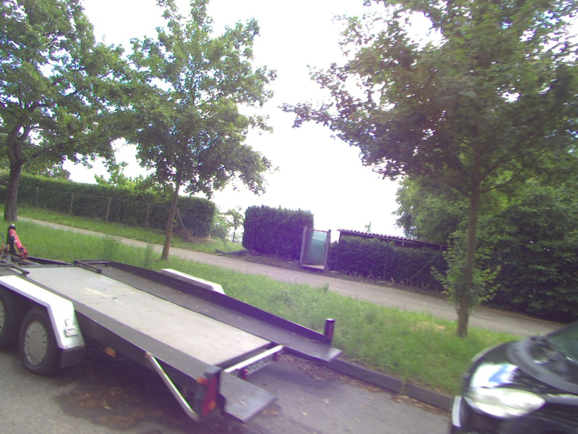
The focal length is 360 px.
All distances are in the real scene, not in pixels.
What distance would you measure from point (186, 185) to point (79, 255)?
9.34 feet

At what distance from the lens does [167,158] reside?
925 centimetres

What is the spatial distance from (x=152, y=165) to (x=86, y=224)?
13.4m

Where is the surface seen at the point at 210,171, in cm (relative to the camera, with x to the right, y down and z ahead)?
(-214, -117, 977)

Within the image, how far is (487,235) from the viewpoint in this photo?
38.2ft

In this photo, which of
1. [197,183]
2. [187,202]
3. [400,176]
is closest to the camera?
[400,176]

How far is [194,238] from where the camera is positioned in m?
19.2

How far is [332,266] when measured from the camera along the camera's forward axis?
51.3 ft

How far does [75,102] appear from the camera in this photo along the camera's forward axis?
1239 centimetres

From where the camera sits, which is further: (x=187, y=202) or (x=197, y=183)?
(x=187, y=202)

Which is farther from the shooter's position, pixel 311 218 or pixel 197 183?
pixel 311 218

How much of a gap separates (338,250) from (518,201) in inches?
384

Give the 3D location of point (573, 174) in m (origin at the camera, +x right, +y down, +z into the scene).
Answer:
(4.12, -0.59, 5.12)

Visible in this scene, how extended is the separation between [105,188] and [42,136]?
788cm

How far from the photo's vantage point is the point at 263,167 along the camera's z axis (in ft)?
32.6

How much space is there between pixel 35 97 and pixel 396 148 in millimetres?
11803

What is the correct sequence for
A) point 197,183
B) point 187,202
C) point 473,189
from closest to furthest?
point 473,189, point 197,183, point 187,202

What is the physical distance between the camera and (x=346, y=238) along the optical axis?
15.7 m

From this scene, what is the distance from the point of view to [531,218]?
11534 mm

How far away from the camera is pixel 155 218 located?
20.8 m

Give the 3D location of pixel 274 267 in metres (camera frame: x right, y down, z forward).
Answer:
(-0.61, 2.07, 15.02)

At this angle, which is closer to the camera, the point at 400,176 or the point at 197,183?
the point at 400,176

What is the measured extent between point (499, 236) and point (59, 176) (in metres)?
32.3
